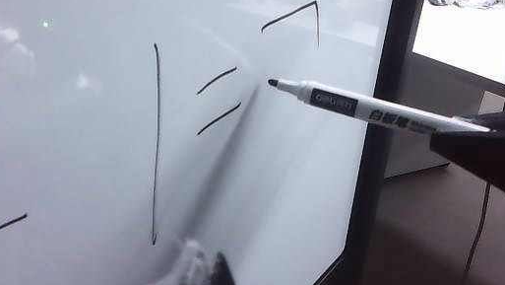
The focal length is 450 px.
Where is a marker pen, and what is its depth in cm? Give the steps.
Location: (361, 106)
Edge pixels: (270, 84), (454, 130)
Size in the image = sqrt((454 - 270)**2 + (130 - 84)**2) = 190 px
Physical size ~ 11.5 cm
Depth = focal length * physical size / size in the image = 450 * 11.5 / 190 = 27.2 cm
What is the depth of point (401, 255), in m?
1.404
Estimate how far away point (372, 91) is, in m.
0.458
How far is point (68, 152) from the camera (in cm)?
20.2
